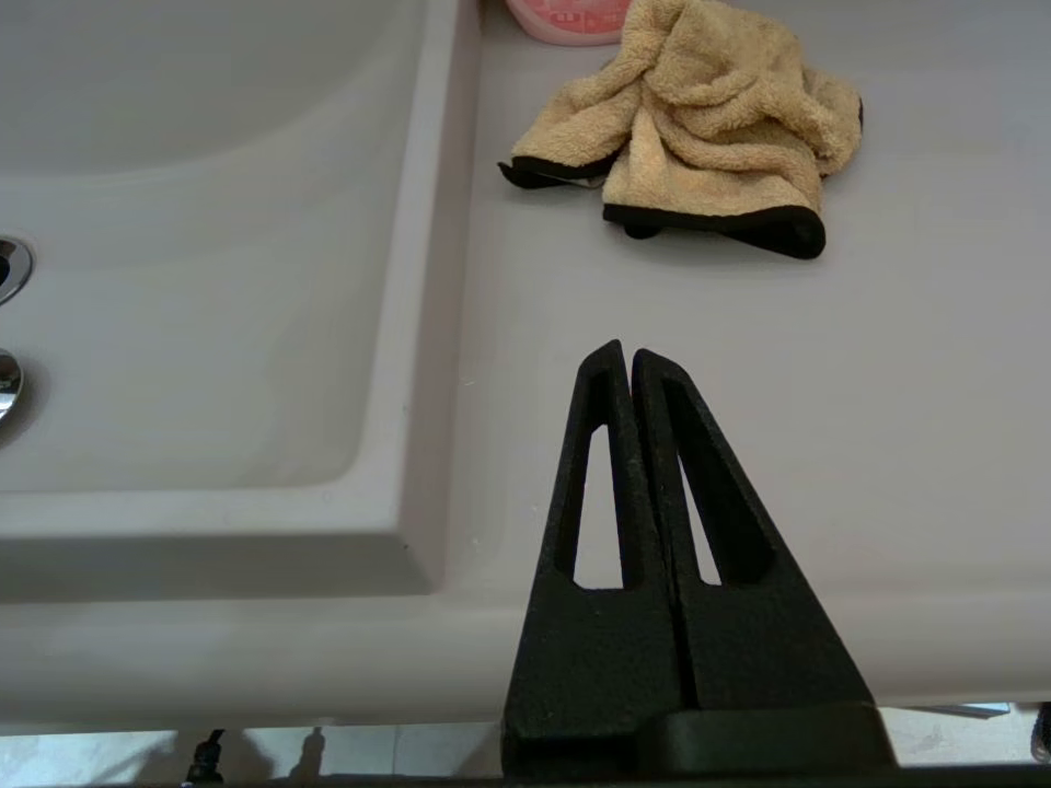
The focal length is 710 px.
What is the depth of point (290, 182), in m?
0.396
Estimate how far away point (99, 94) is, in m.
0.415
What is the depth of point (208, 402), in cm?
32.9
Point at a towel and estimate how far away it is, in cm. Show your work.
Position in the image: (696, 119)
Endpoints: (571, 82), (835, 174)
Size in the image = √((835 - 571)² + (174 - 82)²) = 280 px
Actual size ≈ 14.0 cm
Distance from the camera = focal length · actual size / size in the image = 710 · 14.0 / 280 = 35.5 cm
